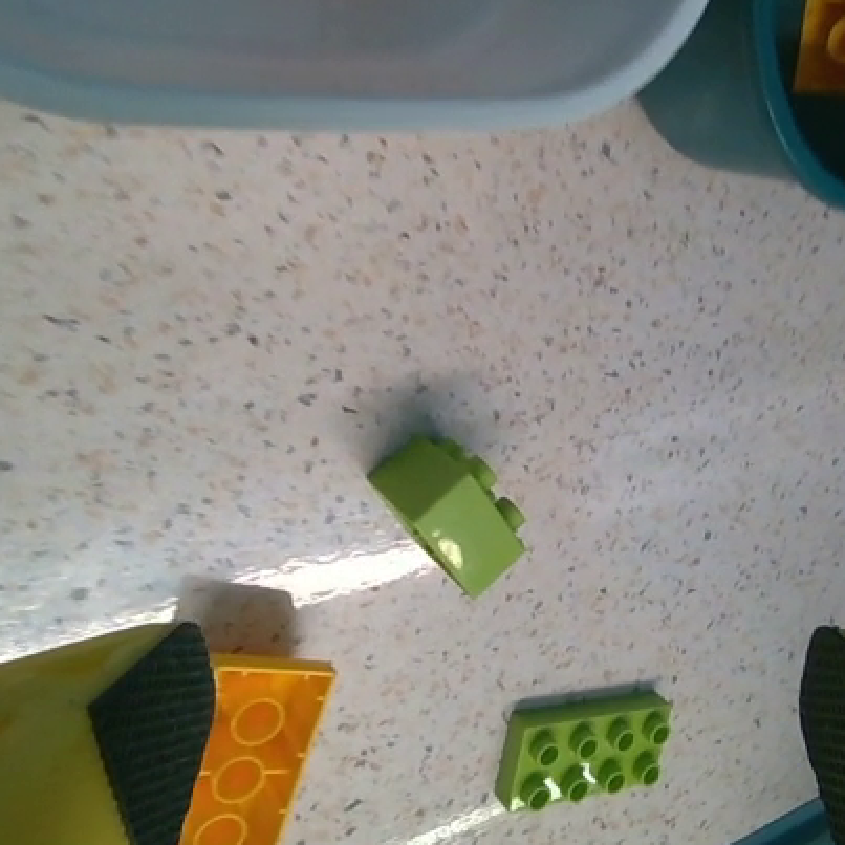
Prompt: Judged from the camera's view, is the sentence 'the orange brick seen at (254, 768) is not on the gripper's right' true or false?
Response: True

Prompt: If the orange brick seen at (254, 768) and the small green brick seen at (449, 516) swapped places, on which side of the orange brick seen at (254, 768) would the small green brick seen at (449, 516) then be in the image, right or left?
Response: Left

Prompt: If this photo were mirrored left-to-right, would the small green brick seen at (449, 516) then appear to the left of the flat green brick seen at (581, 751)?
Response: No

